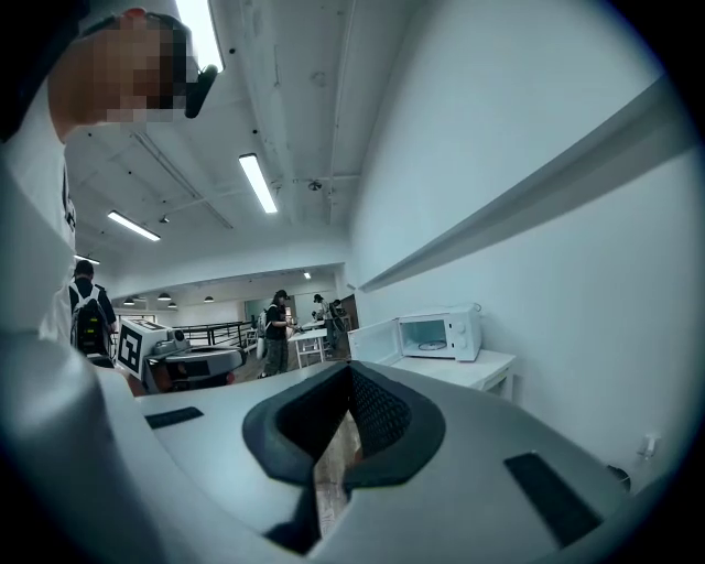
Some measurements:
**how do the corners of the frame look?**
black, heavy fisheye vignetting

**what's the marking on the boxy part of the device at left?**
black and white square code pattern

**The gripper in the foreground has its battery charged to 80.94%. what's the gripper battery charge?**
80.94%

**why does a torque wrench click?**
It clicks to signal that the set torque has been reached, so you stop tightening.

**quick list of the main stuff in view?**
A microwave on a white table, a few people, some with backpacks, ceiling lights, and gripper-like devices.

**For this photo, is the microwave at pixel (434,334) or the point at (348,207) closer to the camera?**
microwave at pixel (434,334)

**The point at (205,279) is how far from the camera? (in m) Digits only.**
3.06

